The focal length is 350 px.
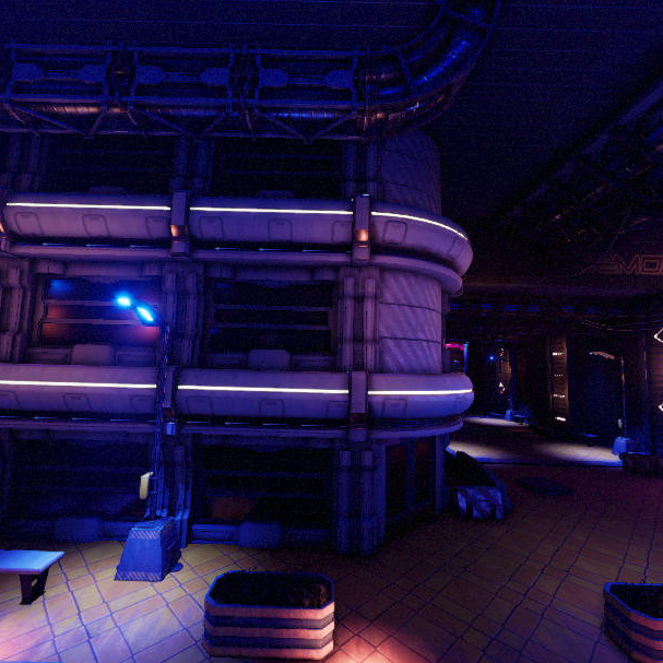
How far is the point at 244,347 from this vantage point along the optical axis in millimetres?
10185

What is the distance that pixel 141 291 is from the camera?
33.9 ft

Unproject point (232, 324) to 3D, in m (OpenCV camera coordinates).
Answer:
(-2.90, -0.19, 10.17)

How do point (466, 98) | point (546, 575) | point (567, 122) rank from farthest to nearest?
point (567, 122)
point (466, 98)
point (546, 575)

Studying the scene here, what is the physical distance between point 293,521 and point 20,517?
24.7ft

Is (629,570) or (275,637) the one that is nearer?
(275,637)

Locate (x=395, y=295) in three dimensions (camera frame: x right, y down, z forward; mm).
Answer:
(1878, -1057, 10230)

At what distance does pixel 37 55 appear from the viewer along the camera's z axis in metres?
7.34

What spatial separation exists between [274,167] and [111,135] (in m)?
5.19

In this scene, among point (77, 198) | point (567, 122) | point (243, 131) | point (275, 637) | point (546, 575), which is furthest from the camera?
point (567, 122)

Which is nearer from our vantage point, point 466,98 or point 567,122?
point 466,98

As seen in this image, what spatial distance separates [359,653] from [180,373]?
689 cm

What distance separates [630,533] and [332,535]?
9314 millimetres

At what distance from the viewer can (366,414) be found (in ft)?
28.6

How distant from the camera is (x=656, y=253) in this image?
18.4 m

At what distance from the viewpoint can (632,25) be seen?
7914 mm

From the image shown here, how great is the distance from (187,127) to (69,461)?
10208 millimetres

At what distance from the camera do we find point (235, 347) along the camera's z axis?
10182 mm

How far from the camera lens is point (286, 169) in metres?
10.7

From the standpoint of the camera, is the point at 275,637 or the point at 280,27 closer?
the point at 275,637

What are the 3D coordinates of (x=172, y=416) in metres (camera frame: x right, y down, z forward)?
(-4.02, 2.14, 8.78)

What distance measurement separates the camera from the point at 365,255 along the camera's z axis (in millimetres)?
9224

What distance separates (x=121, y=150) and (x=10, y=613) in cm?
1175
